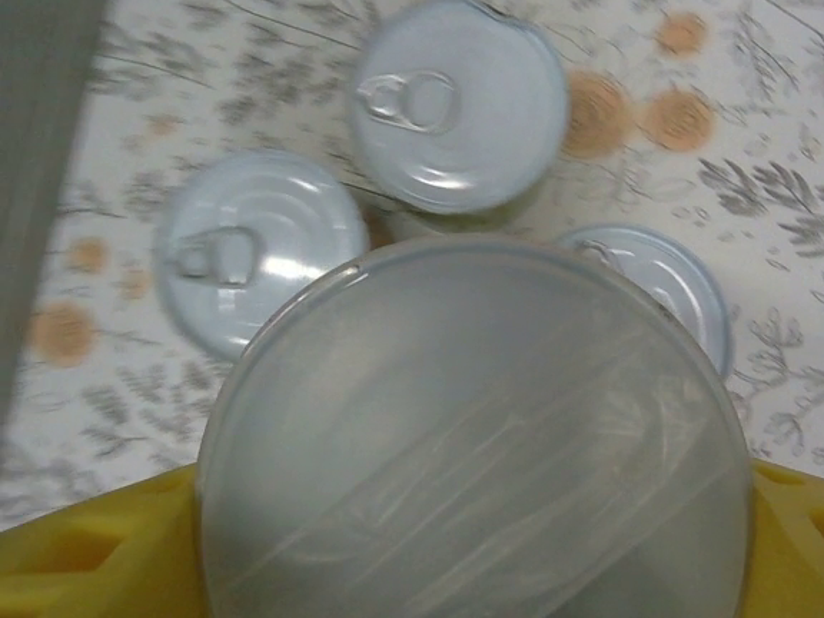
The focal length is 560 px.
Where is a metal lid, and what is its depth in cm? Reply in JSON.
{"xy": [459, 99], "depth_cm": 18.8}
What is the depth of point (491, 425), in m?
0.070
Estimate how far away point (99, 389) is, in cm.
25.3
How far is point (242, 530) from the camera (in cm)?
7.0
